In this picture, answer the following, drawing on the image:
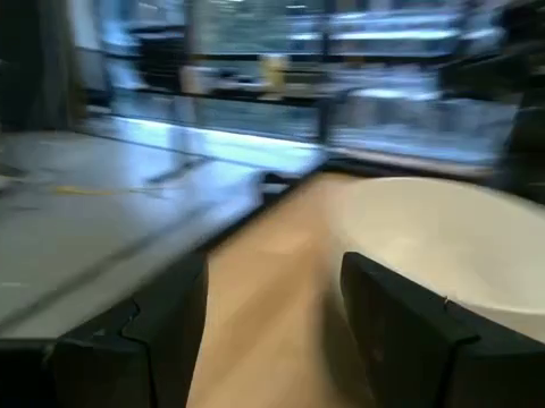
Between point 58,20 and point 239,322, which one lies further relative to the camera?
point 58,20

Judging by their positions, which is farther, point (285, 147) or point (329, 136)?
point (285, 147)

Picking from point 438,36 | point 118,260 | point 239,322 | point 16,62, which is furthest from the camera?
point 16,62

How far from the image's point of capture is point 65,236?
2.210m

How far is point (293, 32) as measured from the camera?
3.062m

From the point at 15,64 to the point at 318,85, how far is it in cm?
339.8

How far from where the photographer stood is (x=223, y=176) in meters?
3.147

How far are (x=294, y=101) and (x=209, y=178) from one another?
125.8 cm

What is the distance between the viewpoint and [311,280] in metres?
0.488

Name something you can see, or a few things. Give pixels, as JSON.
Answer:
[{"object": "top white bowl", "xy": [477, 255]}]

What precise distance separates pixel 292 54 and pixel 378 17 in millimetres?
706

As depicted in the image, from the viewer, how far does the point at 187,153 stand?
12.031 feet

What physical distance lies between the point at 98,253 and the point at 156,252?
0.338 m

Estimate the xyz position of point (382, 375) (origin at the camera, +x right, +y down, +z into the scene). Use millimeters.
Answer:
(24, 39, 84)

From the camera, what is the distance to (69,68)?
12.739 feet

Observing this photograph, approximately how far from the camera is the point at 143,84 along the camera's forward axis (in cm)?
253.1

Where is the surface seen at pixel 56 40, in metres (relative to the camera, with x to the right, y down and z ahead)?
(-2.296, -1.746, 3.712)

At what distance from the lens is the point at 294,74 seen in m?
2.055
